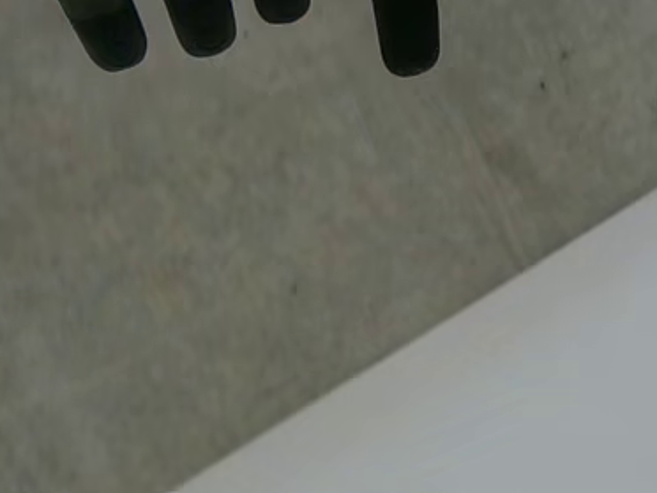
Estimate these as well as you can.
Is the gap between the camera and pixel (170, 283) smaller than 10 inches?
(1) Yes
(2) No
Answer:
2
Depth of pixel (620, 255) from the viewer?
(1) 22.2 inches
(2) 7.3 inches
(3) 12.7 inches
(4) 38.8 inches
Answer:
1
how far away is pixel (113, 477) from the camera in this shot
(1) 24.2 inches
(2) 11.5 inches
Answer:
1
